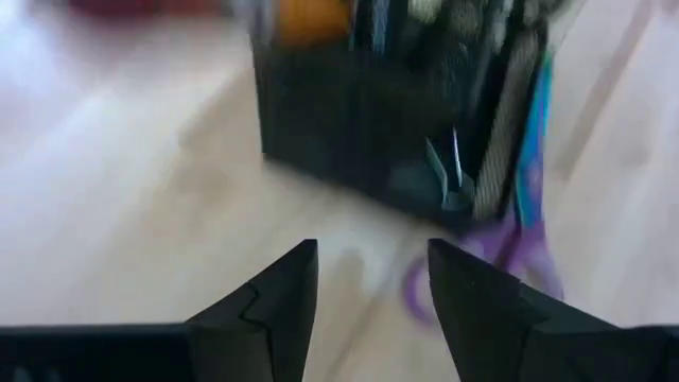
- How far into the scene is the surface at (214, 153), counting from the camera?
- ~163mm
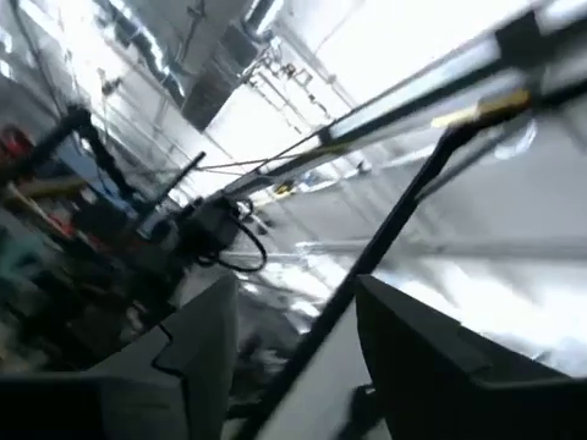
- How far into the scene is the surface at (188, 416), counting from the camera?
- ~59mm
